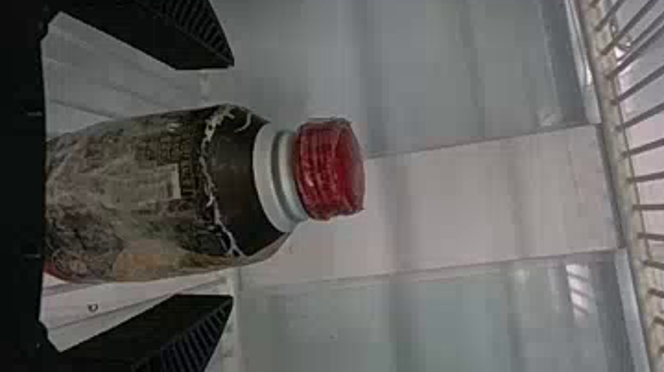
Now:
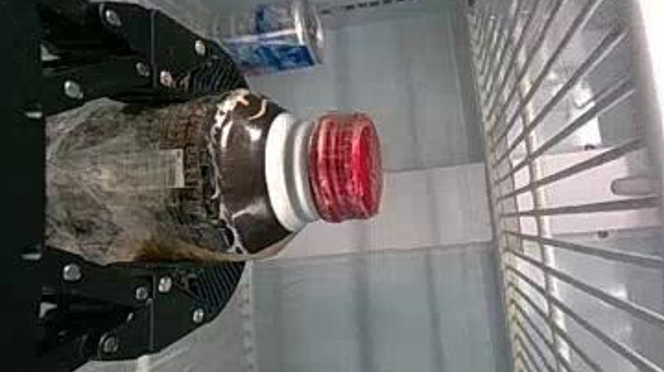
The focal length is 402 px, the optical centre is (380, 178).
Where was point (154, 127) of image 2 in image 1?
moved
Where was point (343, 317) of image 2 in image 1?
[380, 367]
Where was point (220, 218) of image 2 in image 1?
moved
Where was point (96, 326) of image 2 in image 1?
on the gripper
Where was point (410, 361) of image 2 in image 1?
out of view
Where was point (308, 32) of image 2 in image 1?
out of view
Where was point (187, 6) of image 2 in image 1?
out of view
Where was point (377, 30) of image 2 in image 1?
out of view
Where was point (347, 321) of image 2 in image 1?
out of view
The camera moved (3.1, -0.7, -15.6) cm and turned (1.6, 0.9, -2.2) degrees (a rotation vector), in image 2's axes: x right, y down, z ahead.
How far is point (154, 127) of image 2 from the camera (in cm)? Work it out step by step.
In image 1: it moved, so can't triangulate
Depth ≈ 13.3 cm
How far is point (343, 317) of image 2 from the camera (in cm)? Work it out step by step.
In image 1: (380, 367)
Lens distortion: small
Corrected for the turn = (380, 367) rotated by (-1.6, -0.9, 2.2) degrees = (366, 381)
Disparity in y = 381 − 317 = 64 px
Pixels from centre = 381 − 178 = 203 px
Depth = (focal length × move down − pixels from centre × move ahead) / disparity = (402 × (-0.7) − 203 × (-15.6)) / 64 = (-281.4 − (-3166.8)) / 64 = 2885.4 / 64 = 45.1 cm
